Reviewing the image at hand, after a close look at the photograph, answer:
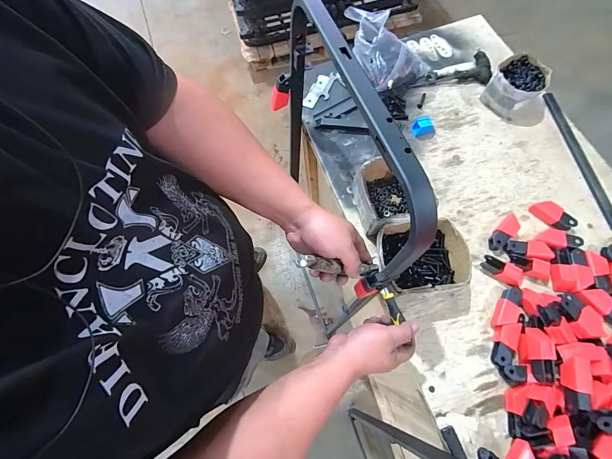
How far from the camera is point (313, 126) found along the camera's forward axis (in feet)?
2.613

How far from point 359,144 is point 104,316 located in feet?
2.256

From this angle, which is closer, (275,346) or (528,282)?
(528,282)

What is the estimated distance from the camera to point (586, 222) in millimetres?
682

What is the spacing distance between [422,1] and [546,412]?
8.580 feet

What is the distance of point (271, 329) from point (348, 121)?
915 millimetres

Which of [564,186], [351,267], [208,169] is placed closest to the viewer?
[208,169]

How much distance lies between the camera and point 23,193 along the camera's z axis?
6.52 inches

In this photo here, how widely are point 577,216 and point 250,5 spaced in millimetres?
1774

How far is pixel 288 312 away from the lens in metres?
1.388

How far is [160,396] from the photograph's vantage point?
0.230 m

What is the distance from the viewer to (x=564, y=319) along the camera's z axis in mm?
561

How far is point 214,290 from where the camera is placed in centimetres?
30.2

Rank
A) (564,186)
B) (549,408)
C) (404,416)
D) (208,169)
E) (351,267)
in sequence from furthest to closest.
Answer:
(404,416) > (564,186) > (549,408) > (351,267) > (208,169)

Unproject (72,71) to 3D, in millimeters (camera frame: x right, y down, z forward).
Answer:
(-158, -107, 207)

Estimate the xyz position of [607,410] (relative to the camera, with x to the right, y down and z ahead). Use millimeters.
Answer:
(484, 290, 492)

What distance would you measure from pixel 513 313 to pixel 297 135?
0.660m

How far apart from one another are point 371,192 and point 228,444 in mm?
550

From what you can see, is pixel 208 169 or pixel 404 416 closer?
pixel 208 169

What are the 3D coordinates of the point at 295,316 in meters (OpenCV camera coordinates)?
(-0.048, 0.392, 1.379)

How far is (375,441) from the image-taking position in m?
1.189

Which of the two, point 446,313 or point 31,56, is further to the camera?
point 446,313

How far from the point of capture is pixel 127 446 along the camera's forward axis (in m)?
0.197
